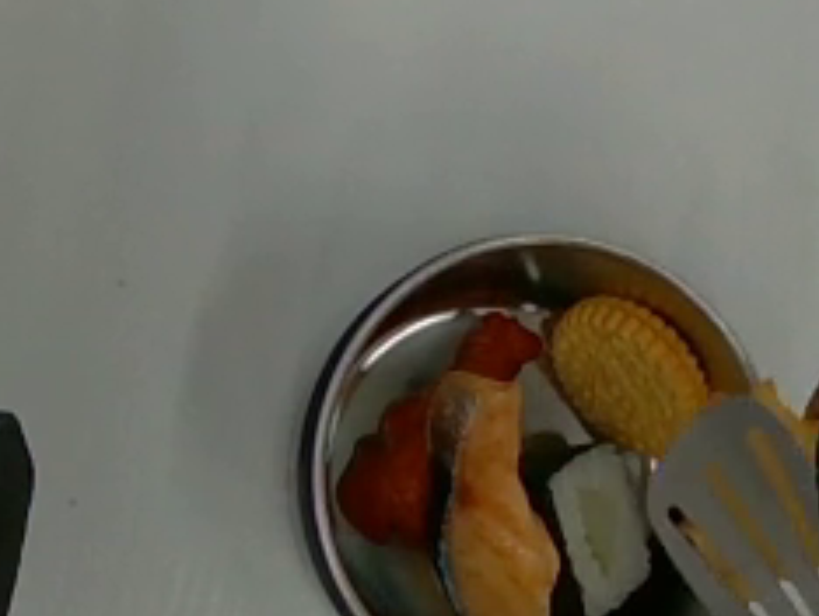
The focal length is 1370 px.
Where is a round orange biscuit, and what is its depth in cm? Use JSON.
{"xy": [628, 365], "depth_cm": 36.0}
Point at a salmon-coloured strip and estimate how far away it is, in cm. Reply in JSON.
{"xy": [491, 530], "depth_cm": 33.8}
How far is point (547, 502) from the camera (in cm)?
35.1
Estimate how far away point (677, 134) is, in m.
0.420
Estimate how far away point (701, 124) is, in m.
0.422
